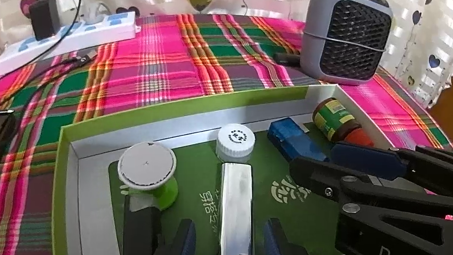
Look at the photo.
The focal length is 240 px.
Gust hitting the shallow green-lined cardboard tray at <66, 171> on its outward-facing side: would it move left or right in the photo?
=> Right
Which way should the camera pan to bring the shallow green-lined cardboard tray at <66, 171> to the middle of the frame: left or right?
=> Left
